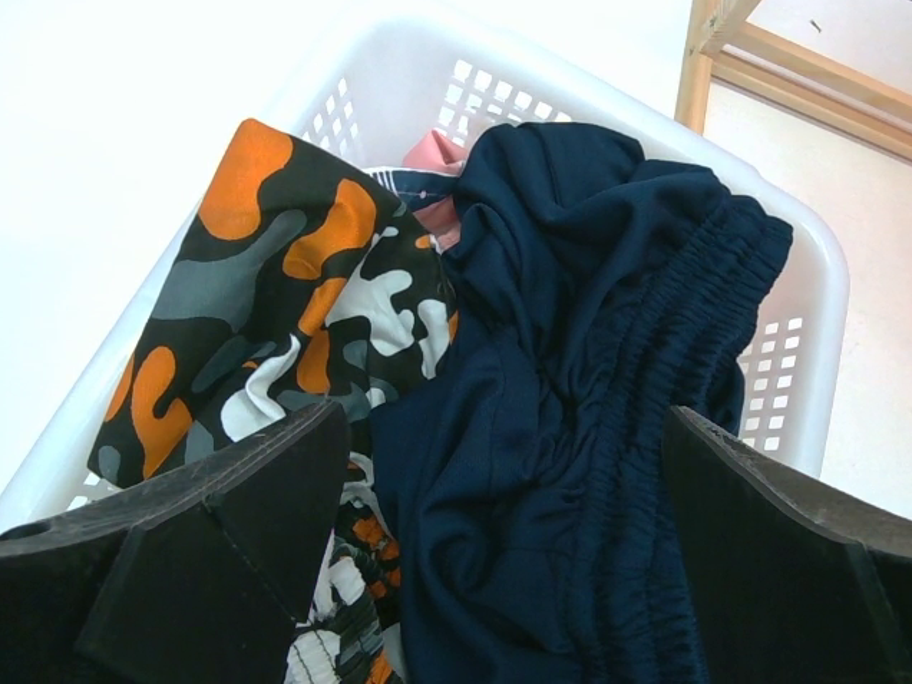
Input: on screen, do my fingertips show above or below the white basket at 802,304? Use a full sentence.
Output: In the photo, the fingertips are below the white basket at 802,304.
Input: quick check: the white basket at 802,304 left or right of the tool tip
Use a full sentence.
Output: In this image, the white basket at 802,304 sits on the gripper's right.
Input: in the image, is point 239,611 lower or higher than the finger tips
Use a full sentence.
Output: Point 239,611 is lower in the image.
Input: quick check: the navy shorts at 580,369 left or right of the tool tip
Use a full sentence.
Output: In this image, the navy shorts at 580,369 sits on the gripper's right.
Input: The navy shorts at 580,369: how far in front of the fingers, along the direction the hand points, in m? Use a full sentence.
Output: The remaining forward travel before the fingers are even with the navy shorts at 580,369 is 0.068 m.
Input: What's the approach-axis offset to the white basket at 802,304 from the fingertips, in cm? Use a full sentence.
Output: Depth-wise, along the approach, the white basket at 802,304 lies in front of the fingers by 12.7 cm.
